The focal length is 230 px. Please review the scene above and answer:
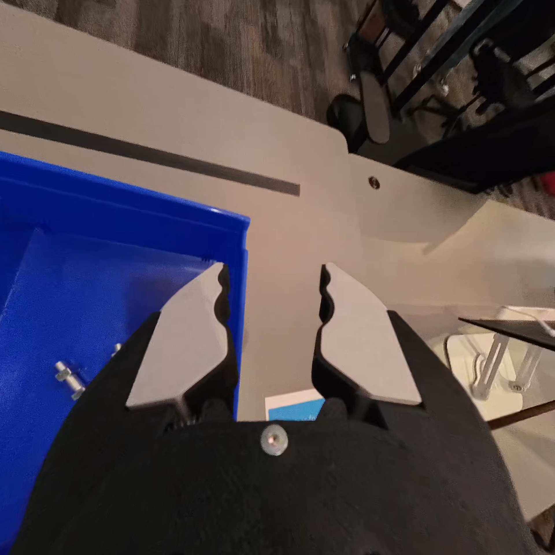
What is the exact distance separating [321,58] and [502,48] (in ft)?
4.19

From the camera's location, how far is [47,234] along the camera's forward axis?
9.45 inches

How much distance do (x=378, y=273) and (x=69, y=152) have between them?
504 mm

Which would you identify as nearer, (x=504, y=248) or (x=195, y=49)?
(x=504, y=248)

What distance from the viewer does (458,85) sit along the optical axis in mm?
2685

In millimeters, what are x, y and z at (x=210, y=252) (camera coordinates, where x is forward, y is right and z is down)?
(286, -82, -30)

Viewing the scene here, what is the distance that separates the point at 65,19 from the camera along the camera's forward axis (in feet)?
3.47

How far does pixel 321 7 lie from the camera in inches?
77.07

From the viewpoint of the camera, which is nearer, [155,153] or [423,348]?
[423,348]

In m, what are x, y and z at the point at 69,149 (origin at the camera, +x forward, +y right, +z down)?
(0.272, -0.243, -0.150)

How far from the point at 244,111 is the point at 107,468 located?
1.546ft

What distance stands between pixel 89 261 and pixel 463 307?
0.71m

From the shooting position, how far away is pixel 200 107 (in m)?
0.36

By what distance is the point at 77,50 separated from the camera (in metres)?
0.30

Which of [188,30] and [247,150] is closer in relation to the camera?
[247,150]

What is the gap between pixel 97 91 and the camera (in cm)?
30.2

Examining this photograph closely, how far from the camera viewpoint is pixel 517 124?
49.5 cm

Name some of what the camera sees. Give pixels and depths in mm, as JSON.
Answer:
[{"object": "blue bin", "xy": [90, 270], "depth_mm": 248}, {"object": "grey table", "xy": [285, 240], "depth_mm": 361}, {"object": "printed sheet", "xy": [294, 405], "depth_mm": 299}]
